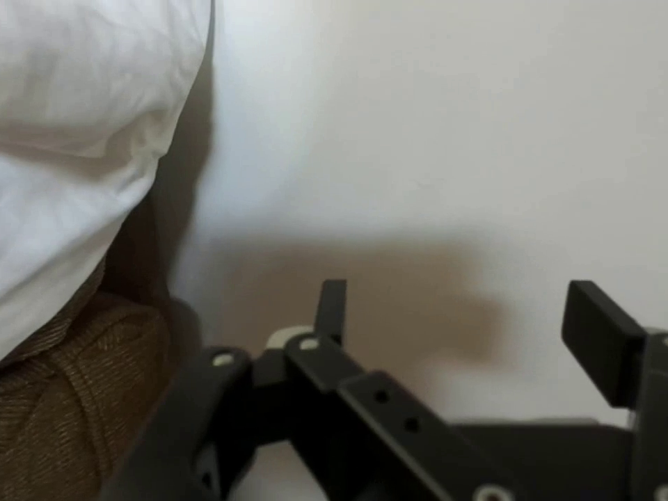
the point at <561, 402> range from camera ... 28.3 cm
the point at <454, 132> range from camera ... 26.6 cm
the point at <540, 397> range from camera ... 28.9 cm
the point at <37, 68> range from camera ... 17.1 cm
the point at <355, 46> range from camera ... 27.7 cm
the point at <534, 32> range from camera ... 23.5 cm
